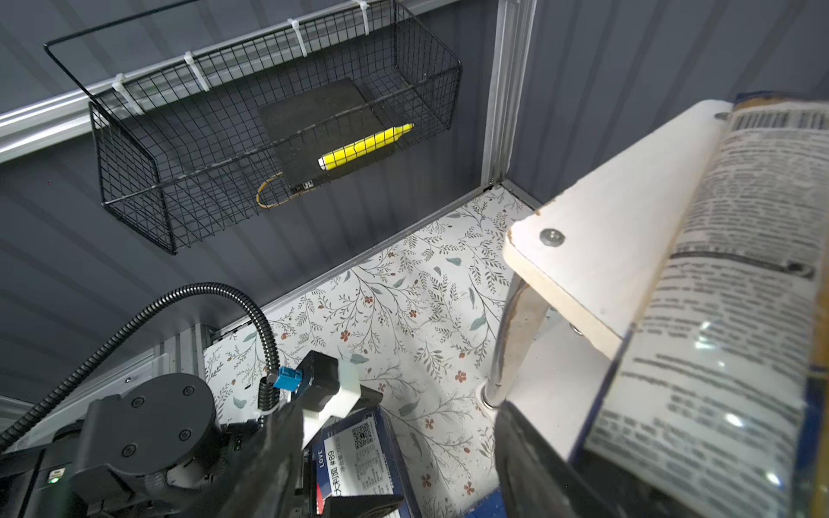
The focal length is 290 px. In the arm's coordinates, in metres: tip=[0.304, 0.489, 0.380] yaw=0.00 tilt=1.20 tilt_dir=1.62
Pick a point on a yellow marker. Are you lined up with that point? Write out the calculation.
Yellow marker: pixel (366, 146)
Spot straight below the gripper: (433, 499)
Offset right in the image ≈ -0.042 m
Offset up in the image ≈ 0.285 m
Image right, in the arm's axes = (cos(yaw), sin(yaw)) = (cos(0.00), sin(0.00)) = (1.000, 0.000)
Image up, in the arm's axes = (-sin(yaw), cos(yaw)) = (0.000, 1.000)
Move = offset right × image right + offset up × image up = -0.042 × (1.000, 0.000) + 0.285 × (0.000, 1.000) = (-0.042, 0.285) m
Goal = tip + move = (0.304, 0.489) + (-0.042, 0.285) = (0.262, 0.774) m
Distance to move = √((-0.042)² + 0.285²) = 0.288 m
Lined up (within 0.02 m)? 0.288 ≥ 0.02, so no
